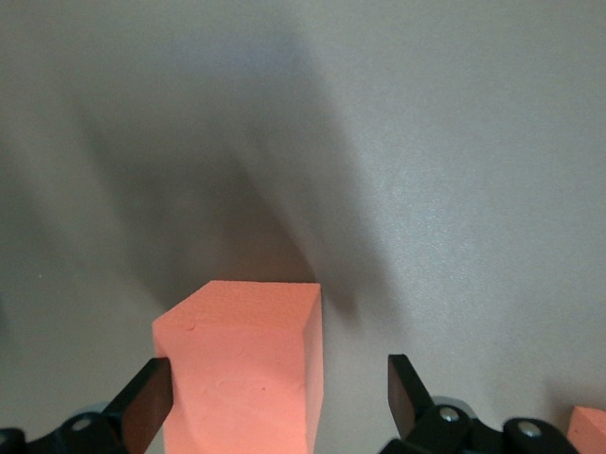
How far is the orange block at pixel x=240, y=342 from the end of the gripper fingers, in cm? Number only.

3.6

